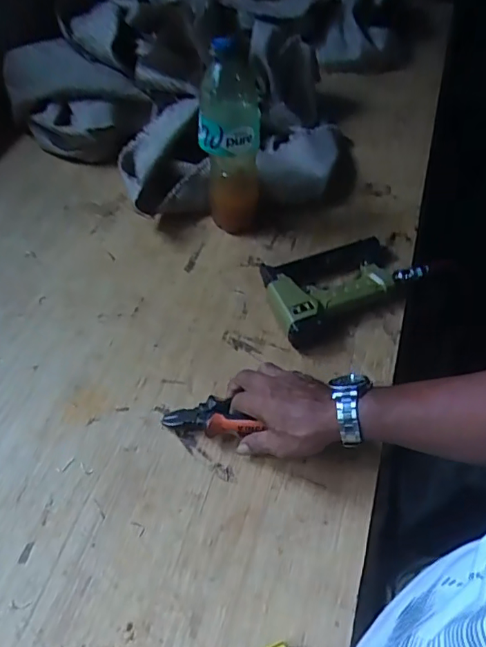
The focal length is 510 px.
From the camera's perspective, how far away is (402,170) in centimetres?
104.9

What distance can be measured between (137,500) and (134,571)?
7.0 cm

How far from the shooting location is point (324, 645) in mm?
460

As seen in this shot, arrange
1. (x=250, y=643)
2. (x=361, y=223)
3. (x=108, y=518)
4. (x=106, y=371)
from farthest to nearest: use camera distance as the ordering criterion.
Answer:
1. (x=361, y=223)
2. (x=106, y=371)
3. (x=108, y=518)
4. (x=250, y=643)

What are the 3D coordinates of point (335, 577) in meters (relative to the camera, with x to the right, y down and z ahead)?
(0.088, 0.244, 0.491)

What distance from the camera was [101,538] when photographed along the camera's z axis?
52.1cm

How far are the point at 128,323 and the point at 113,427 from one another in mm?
153

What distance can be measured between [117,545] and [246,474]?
0.494 feet

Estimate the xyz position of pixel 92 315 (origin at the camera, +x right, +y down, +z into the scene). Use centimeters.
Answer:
(-20.8, -1.1, 70.5)

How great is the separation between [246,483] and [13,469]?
0.850 ft

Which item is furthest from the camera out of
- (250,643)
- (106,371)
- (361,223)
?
(361,223)

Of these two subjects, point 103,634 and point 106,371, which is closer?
point 103,634

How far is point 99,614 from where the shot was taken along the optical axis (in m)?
0.478

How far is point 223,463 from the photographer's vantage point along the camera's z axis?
0.571m

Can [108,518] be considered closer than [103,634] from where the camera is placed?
No

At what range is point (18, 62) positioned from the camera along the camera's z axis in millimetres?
831

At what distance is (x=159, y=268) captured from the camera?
2.482 ft

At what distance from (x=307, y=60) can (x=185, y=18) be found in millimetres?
248

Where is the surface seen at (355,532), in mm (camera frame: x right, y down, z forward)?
(116, 215, 524)

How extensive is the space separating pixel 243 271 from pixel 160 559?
1.312ft

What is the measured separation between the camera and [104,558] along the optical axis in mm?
510

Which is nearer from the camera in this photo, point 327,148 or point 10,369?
point 10,369

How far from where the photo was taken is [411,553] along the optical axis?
1.196m
